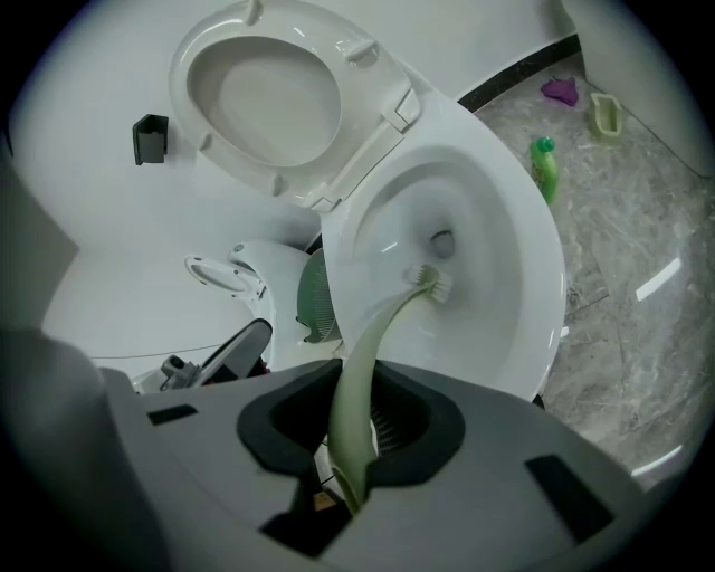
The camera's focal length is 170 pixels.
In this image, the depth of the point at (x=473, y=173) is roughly 0.172 m.
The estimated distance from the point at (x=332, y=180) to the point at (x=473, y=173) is 0.262 m.
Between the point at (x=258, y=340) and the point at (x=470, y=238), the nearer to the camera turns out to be the point at (x=258, y=340).
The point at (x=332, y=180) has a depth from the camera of 0.322 m.
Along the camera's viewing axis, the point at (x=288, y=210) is 0.877 m out.
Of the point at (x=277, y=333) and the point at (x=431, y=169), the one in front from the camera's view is the point at (x=431, y=169).
